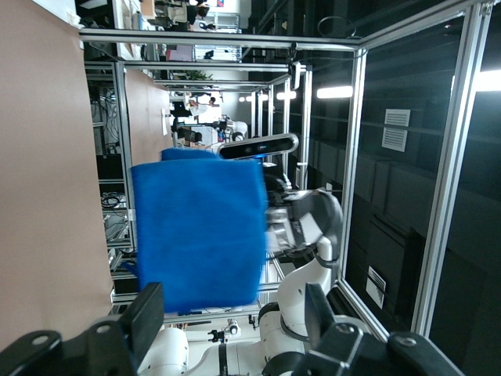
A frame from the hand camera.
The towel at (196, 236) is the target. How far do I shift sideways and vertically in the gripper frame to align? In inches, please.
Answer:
Left: 1.1 in, up: 1.1 in.
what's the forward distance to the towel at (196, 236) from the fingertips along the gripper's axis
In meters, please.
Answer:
~0.043 m.
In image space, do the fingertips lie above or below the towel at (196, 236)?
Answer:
Below.
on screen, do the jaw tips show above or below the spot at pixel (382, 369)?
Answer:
Above.
